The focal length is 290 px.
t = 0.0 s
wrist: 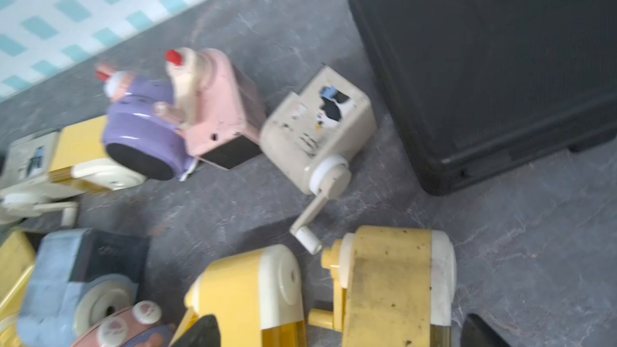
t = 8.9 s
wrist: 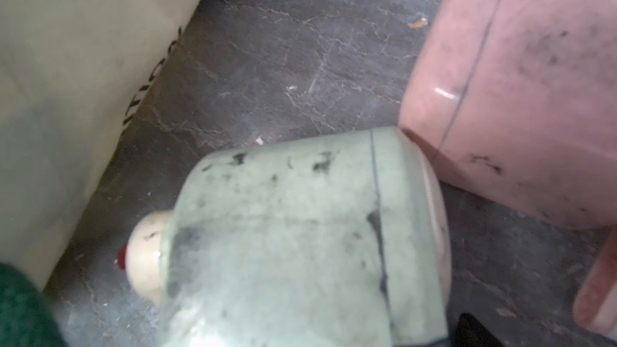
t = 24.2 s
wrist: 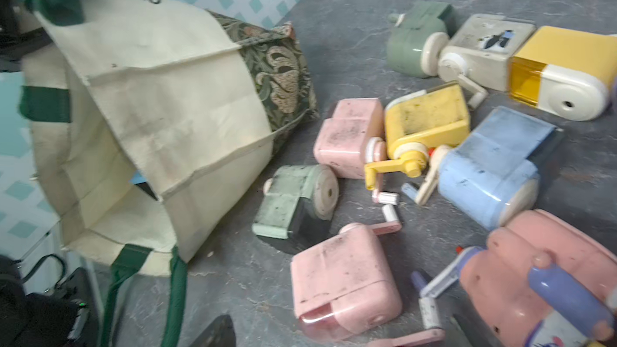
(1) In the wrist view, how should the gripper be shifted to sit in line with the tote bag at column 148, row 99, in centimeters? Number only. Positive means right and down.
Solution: [-19.4, -2.1]
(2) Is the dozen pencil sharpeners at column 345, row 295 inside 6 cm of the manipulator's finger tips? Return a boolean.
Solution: False
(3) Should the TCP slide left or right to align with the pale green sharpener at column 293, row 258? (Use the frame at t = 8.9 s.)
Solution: left
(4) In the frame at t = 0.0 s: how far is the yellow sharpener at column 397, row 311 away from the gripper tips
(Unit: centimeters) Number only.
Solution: 7.6
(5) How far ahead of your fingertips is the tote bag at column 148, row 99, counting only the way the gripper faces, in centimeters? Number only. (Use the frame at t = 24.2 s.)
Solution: 22.3
